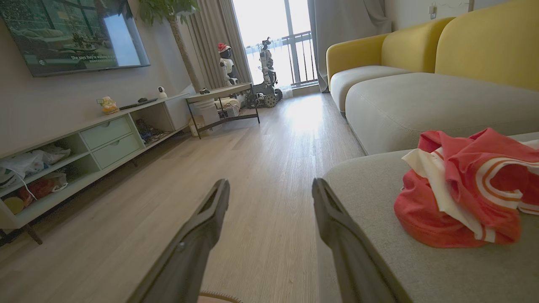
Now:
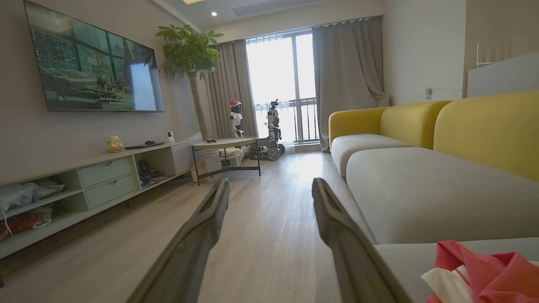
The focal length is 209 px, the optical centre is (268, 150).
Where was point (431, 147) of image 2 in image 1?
[432, 71]
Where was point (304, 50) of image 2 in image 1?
out of view
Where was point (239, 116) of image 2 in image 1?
[230, 62]
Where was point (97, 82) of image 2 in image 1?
[74, 39]
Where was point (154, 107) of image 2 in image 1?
[138, 62]
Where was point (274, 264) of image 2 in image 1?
[280, 194]
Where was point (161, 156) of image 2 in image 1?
[157, 112]
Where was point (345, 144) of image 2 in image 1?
[343, 78]
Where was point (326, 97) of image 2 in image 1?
[322, 29]
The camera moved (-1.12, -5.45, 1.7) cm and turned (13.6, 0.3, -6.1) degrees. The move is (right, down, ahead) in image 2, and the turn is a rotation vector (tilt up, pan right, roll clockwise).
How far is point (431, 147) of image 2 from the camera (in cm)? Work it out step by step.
In image 1: (432, 71)
Lens distortion: small
Corrected for the turn = (432, 71) rotated by (-13.6, -0.3, 6.1) degrees = (427, 141)
Disparity in y = 141 − 147 = -6 px, too small to triangulate
Depth ≈ 151.6 cm
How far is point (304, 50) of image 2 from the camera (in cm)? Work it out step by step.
In image 1: out of view, so can't triangulate
Depth ≈ 369.3 cm
